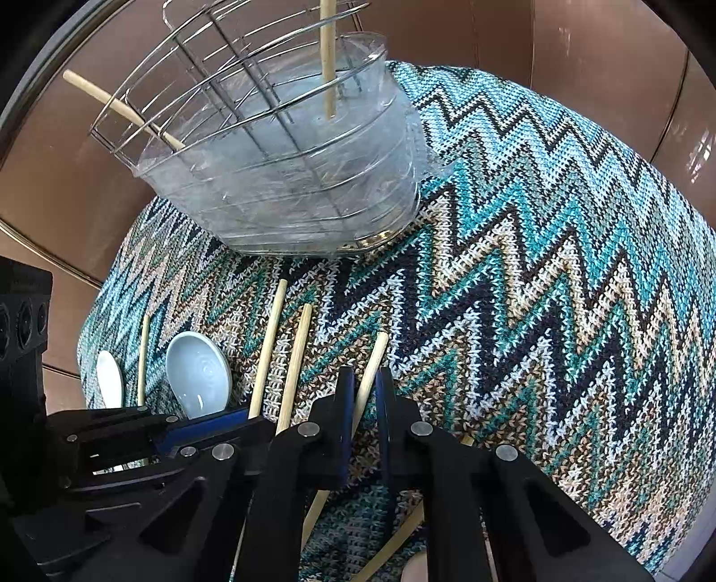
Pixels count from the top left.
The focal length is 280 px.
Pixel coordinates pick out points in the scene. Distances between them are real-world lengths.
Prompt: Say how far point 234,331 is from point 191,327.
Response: 4.9cm

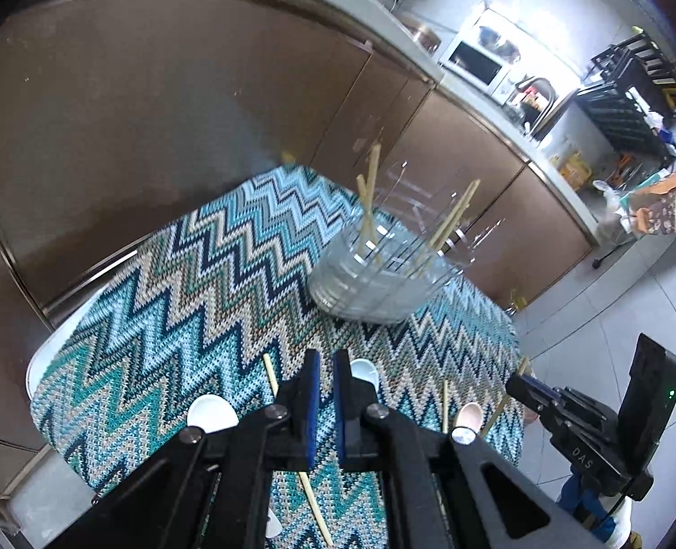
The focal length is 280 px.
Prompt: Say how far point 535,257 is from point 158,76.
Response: 124.3cm

